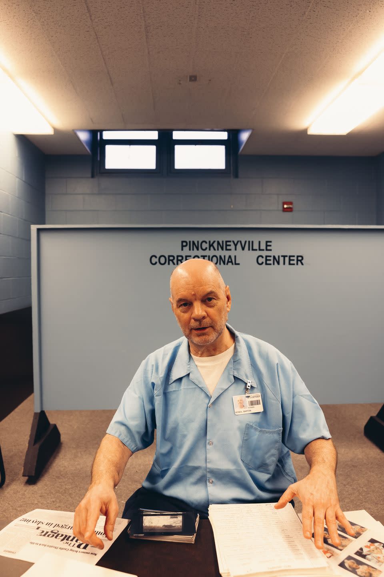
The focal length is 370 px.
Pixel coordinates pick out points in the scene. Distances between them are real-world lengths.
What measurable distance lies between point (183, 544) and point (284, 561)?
0.18m

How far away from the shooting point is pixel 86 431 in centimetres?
288

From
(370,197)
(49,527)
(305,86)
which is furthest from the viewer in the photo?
(370,197)

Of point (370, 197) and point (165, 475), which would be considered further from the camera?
point (370, 197)

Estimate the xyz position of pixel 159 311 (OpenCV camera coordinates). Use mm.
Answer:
(-209, 143, 2314)

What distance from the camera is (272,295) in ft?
7.62

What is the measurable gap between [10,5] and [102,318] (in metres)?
1.75

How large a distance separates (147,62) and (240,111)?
1.08m

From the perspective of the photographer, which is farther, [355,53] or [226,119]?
[226,119]

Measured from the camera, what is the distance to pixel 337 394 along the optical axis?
2.35 metres

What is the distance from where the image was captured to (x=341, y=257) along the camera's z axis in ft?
7.54

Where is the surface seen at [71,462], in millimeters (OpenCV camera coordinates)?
(-791, 1137, 2396)

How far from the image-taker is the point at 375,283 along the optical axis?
2.33m

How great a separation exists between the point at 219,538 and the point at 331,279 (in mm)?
1900

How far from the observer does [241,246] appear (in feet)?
7.50

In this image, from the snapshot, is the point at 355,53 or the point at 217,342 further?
the point at 355,53

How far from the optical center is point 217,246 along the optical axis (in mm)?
2285

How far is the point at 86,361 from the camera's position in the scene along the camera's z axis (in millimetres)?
2273

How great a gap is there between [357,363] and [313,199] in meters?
2.62

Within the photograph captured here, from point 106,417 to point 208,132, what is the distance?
341 centimetres

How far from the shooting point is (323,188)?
4414 mm

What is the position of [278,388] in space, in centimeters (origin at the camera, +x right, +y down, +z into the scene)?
(25, 29, 105)

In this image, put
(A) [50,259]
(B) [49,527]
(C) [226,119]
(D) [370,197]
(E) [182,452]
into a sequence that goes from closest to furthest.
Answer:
(B) [49,527] → (E) [182,452] → (A) [50,259] → (C) [226,119] → (D) [370,197]
